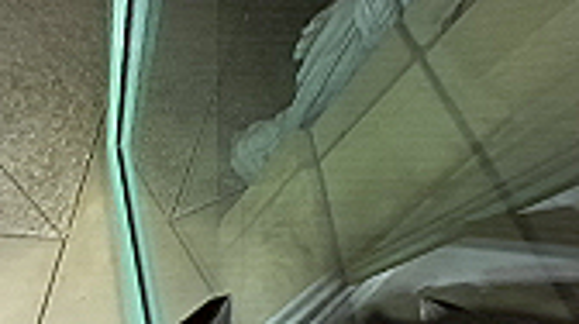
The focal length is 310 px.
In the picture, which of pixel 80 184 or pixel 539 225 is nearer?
pixel 539 225

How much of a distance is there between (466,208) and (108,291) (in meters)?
1.100

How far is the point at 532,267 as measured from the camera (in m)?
0.141

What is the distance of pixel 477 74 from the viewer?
159 mm

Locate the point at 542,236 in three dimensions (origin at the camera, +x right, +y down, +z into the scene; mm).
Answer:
(115, 34, 140)

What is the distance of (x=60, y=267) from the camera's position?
0.943 meters

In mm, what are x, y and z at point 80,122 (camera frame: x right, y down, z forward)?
(-767, -146, 1149)

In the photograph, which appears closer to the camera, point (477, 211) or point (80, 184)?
point (477, 211)

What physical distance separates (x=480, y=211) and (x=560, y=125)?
1.95 inches

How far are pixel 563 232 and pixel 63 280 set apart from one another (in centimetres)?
116.9

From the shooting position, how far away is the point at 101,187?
1.101 m

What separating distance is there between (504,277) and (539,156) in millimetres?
58

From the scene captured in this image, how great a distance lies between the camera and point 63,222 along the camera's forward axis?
1.005 meters

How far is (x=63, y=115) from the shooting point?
3.709ft

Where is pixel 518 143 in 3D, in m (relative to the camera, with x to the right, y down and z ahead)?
(0.103, -0.008, 0.140)

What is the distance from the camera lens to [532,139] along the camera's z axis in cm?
13.6

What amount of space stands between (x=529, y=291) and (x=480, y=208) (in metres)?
0.040

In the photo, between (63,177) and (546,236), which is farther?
(63,177)

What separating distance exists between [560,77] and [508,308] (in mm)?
107

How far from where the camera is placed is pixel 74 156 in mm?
1104

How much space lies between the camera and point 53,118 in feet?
3.642
